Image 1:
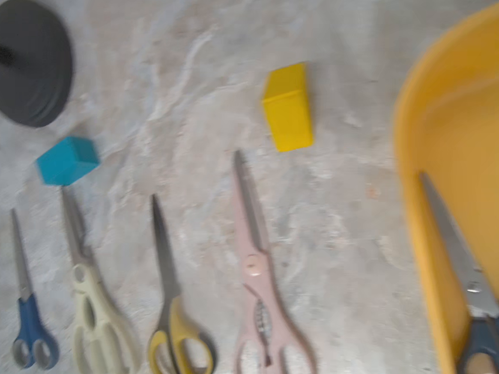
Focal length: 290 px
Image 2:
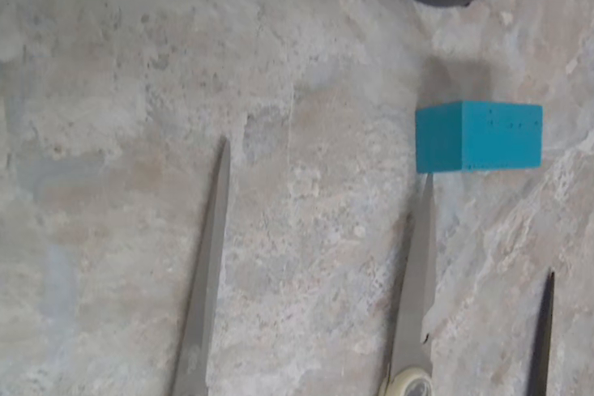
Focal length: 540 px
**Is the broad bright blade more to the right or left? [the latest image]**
left

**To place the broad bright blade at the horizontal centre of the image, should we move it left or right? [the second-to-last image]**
left

